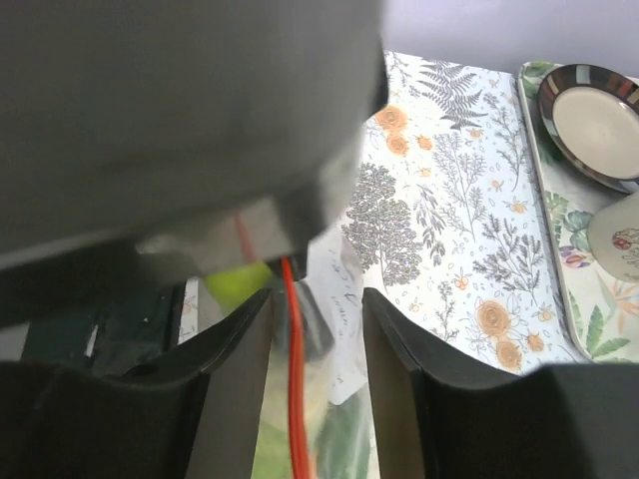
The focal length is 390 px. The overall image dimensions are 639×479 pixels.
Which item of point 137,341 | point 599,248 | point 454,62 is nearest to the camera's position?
point 137,341

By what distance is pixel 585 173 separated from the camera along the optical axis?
1.644ft

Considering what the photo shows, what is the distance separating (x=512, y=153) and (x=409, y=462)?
54.9 cm

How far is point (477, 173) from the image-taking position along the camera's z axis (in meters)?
0.509

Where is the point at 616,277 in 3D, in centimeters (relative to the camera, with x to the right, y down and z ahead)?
(36.9, 4.2, 48.2)

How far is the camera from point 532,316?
45.0 centimetres

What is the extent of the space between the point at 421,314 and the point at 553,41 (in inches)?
18.50

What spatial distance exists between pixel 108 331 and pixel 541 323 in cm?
46.1

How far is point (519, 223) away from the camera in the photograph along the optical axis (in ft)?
1.620

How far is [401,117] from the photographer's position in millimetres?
518

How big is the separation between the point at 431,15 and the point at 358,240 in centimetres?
35.3

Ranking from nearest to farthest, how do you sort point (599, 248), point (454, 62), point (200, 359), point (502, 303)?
point (200, 359)
point (502, 303)
point (599, 248)
point (454, 62)

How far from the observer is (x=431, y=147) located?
0.510 m

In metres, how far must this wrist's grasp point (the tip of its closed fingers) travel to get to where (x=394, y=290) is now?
0.294

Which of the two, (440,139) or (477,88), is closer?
(440,139)

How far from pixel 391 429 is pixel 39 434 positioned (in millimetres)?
69

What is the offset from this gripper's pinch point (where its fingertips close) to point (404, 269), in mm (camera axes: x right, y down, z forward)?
(97, 10, 291)

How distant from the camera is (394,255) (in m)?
0.444

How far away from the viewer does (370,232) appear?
44.9 centimetres

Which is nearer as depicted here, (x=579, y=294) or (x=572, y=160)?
(x=579, y=294)

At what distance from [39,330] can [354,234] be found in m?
0.320

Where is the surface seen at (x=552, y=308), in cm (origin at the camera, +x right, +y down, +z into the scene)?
(27.5, 7.7, 45.9)

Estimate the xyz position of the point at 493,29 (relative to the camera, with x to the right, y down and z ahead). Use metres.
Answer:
(0.252, -0.311, 0.561)

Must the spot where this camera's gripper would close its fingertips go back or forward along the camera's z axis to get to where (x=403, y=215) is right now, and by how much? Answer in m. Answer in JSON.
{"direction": "forward", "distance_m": 0.316}

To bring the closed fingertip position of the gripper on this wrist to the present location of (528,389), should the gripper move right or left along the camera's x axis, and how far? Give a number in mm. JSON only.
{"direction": "right", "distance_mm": 20}

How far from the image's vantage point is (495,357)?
0.424 metres

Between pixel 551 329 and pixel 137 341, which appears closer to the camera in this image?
pixel 137 341
